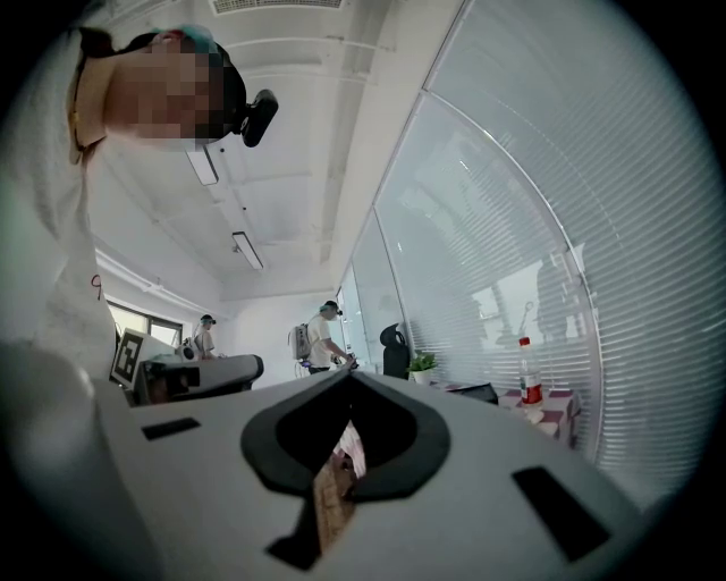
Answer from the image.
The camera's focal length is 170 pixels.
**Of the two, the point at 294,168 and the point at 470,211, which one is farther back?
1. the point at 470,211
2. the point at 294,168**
2.

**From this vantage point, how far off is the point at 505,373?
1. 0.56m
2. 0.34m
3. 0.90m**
1.

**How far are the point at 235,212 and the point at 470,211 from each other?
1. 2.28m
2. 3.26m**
2.

